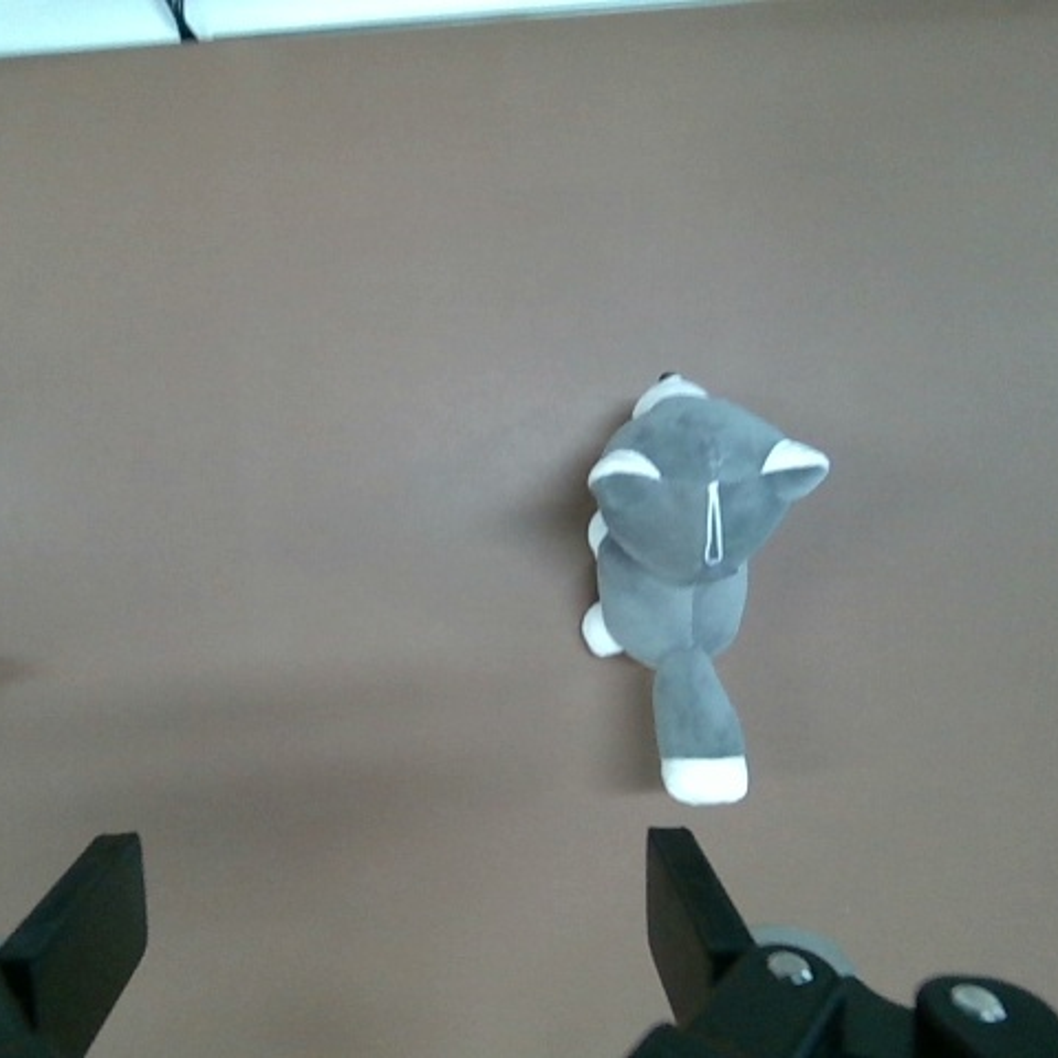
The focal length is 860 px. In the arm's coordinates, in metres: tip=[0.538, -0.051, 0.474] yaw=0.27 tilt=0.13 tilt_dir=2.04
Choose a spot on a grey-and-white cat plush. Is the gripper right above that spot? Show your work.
Grey-and-white cat plush: at (691, 574)
Going straight down, the gripper lands at: (450, 621)
Gap right in the image ≈ 0.151 m
Gap up in the image ≈ 0.038 m
Image right, in the arm's axes = (cos(yaw), sin(yaw)) = (cos(0.27), sin(0.27)) = (0.964, 0.267)
Image up, in the arm's axes = (-sin(yaw), cos(yaw)) = (-0.267, 0.964)
Move = gap right × image right + gap up × image up = 0.151 × (0.964, 0.267) + 0.038 × (-0.267, 0.964) = (0.135, 0.077) m
Goal = tip + move = (0.538, -0.051) + (0.135, 0.077) = (0.673, 0.026) m
Length of the move = √(0.135² + 0.077²) = 0.155 m
Lined up (within 0.02 m)? 0.155 ≥ 0.02, so no
